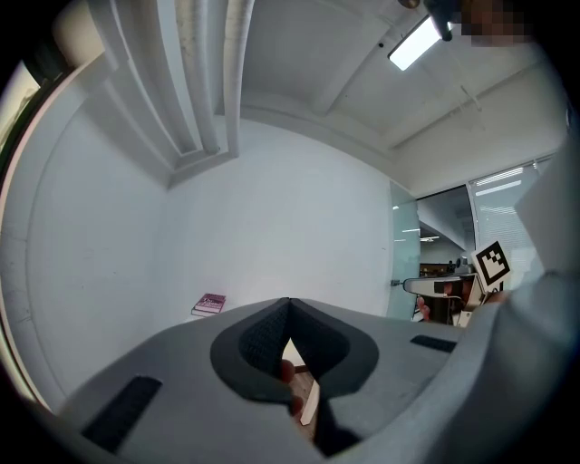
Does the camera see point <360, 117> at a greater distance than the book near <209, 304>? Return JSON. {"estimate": true}
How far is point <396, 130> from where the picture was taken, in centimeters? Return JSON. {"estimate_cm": 180.9}
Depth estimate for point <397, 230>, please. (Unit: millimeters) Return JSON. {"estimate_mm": 1643}
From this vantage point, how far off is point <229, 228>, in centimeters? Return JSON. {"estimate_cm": 104.4}
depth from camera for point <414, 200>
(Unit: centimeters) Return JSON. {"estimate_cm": 189.0}
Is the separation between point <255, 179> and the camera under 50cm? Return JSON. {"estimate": false}
